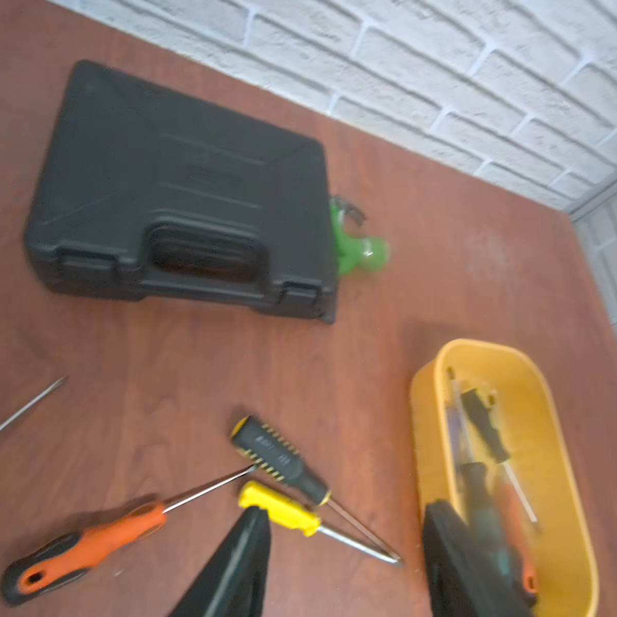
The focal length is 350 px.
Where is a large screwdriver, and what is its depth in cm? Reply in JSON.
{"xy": [256, 440], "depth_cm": 27.5}
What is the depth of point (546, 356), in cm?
53.2
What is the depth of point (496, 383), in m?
0.438
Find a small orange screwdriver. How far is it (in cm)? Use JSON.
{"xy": [75, 554], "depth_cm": 20.9}
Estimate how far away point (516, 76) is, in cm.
52.6
